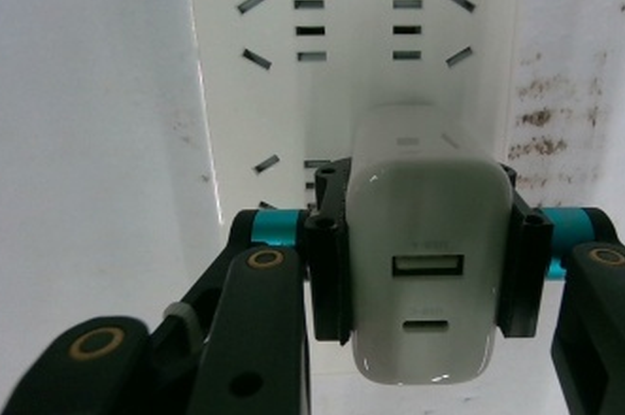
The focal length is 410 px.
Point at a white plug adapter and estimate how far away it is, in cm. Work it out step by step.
Location: (429, 189)
Opposite edges: (350, 245), (505, 245)
Apparent size = 505 - 350 = 155 px
Real size ≈ 3.1 cm
Depth = focal length × real size / apparent size = 410 × 3.1 / 155 = 8.2 cm
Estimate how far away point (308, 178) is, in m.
0.118
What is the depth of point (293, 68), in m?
0.108
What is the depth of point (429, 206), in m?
0.078
